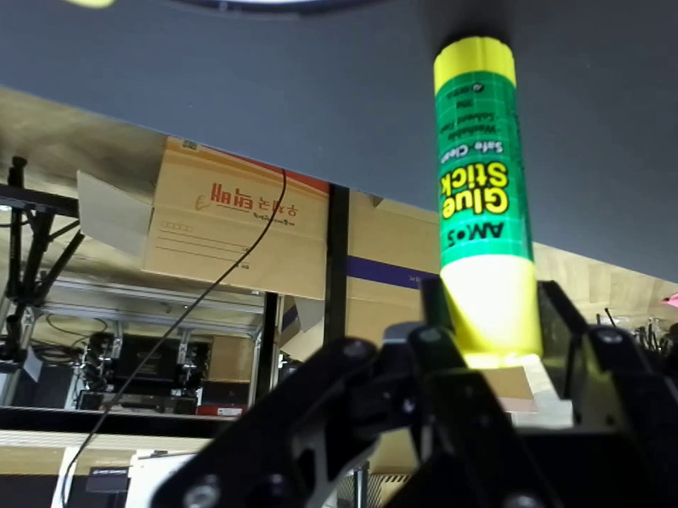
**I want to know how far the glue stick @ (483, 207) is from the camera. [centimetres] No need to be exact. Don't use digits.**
sixteen centimetres

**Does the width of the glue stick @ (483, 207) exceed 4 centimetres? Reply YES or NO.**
NO

